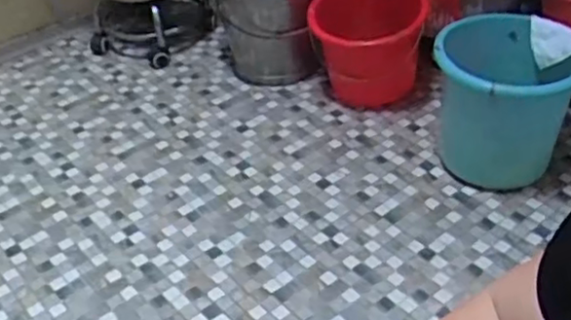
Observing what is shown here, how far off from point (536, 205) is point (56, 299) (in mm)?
972

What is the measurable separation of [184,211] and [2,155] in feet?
1.677

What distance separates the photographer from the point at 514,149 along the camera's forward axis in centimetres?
136.5

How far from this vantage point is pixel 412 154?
1537 millimetres

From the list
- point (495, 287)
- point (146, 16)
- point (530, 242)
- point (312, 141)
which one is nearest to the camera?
point (495, 287)

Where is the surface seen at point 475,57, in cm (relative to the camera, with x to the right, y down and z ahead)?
(39.3, -21.2, 140.8)

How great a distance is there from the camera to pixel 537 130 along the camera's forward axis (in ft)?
4.451

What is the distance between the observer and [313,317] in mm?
1216

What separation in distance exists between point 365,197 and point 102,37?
3.055 ft

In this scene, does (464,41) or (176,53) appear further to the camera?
(176,53)

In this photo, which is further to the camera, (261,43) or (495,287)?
(261,43)

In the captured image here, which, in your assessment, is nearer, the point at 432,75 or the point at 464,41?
the point at 464,41

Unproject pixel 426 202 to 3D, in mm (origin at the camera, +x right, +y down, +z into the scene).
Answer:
(293, 89, 1418)

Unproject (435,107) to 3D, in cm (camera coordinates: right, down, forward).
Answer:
(37.5, -13.2, 170.2)

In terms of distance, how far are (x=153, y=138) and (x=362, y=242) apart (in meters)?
0.606

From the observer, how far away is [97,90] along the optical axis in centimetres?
183.2

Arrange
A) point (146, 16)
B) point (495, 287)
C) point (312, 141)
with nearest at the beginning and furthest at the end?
point (495, 287) → point (312, 141) → point (146, 16)

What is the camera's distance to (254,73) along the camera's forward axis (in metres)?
1.812

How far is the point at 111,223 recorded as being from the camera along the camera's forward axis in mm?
1452

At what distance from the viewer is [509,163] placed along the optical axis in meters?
1.398

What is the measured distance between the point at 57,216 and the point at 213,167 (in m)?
0.351

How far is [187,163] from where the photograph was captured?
5.173 feet

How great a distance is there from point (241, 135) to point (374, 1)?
0.449 meters
